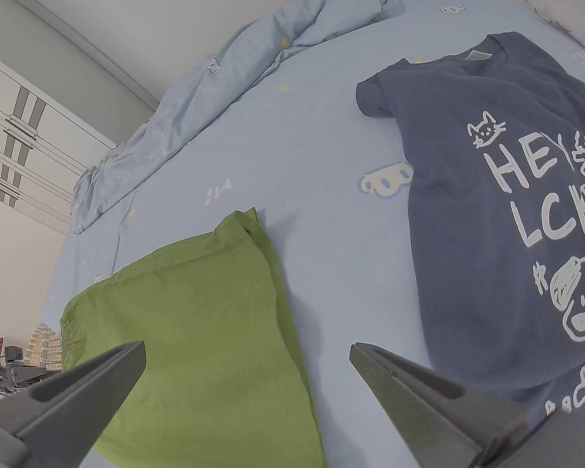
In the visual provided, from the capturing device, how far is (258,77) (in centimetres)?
43.9

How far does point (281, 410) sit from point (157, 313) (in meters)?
0.174

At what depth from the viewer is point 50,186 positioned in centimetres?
103.6

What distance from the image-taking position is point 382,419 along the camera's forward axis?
123 millimetres

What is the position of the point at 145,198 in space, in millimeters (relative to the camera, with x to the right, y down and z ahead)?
(-343, -86, 453)

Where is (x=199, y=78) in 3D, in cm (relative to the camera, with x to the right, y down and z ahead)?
(-22.2, -40.5, 47.6)

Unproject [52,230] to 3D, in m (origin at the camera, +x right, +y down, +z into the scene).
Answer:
(-2.436, -0.048, 1.482)

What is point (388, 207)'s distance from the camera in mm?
193

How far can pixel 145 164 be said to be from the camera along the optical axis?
51.1 centimetres

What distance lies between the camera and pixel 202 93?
1.443 feet

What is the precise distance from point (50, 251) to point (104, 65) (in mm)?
2065

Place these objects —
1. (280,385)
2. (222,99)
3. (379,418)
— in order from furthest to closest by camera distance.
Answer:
1. (222,99)
2. (280,385)
3. (379,418)

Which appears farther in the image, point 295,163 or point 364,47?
point 364,47

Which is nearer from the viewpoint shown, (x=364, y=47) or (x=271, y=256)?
(x=271, y=256)

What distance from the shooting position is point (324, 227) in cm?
21.3

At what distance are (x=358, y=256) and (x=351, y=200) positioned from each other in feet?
0.180

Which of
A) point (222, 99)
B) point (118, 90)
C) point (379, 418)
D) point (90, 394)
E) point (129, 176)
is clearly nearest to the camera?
point (90, 394)

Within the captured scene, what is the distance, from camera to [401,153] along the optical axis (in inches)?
8.24

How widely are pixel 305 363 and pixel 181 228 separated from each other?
26.4 cm

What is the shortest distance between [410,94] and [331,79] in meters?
0.178

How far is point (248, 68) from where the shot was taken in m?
0.419

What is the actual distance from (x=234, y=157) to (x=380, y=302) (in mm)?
288

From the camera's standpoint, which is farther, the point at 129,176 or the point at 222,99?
the point at 129,176
